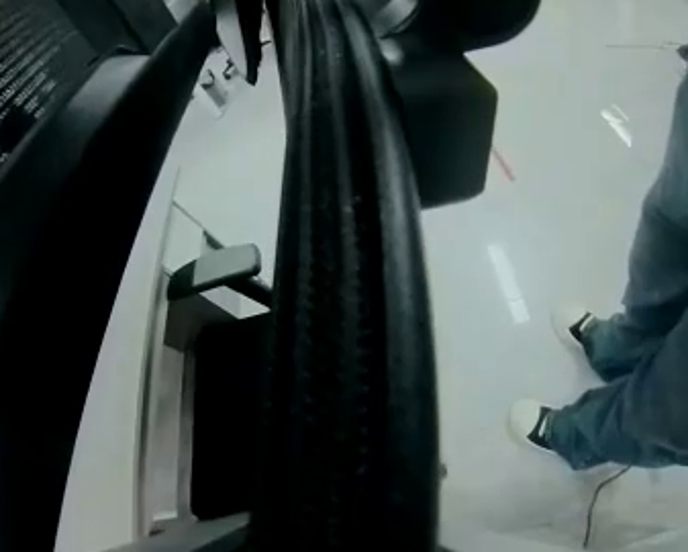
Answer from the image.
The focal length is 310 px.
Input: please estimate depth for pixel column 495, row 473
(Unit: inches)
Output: 30.9 inches.
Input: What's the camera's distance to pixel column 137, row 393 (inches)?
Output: Approximately 17.9 inches.
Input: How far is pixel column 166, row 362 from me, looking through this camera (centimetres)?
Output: Looks like 91.5 centimetres.
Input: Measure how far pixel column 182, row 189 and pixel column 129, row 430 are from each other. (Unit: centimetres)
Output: Straight line: 225.0 centimetres.
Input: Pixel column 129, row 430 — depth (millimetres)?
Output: That's 408 millimetres.
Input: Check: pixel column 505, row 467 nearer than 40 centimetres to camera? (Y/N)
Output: N
